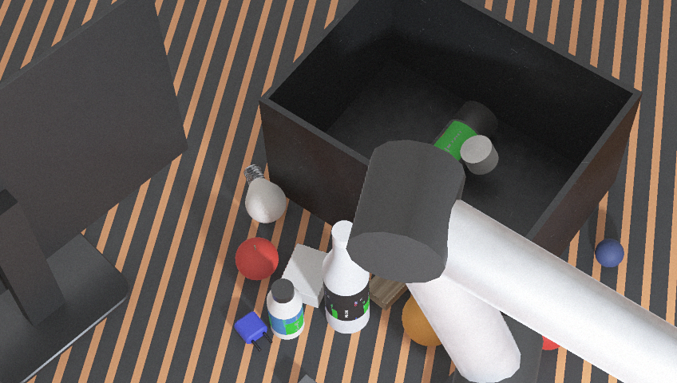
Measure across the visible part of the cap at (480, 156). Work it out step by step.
Real span ≈ 5.5 cm
Edges: (469, 138), (489, 171)
Span in the image = √((489 − 469)² + (171 − 138)²) = 39 px
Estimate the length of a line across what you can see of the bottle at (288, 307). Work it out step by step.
Real span ≈ 4.4 cm
Edges: (268, 311), (301, 306)
Span in the image = √((301 − 268)² + (311 − 306)²) = 33 px
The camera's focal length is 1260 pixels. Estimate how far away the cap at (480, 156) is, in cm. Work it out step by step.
Distance = focal length × real span ÷ span in the image = 1260 × 5.5 ÷ 39 = 177.7 cm
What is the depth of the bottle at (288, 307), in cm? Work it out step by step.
Distance = focal length × real span ÷ span in the image = 1260 × 4.4 ÷ 33 = 168.0 cm
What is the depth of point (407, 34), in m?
1.866
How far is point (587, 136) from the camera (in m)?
1.766
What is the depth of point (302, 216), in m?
1.805
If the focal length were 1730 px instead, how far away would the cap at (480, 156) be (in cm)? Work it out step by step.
Distance = focal length × real span ÷ span in the image = 1730 × 5.5 ÷ 39 = 244.0 cm
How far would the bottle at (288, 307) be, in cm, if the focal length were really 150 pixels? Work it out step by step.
Distance = focal length × real span ÷ span in the image = 150 × 4.4 ÷ 33 = 20.0 cm
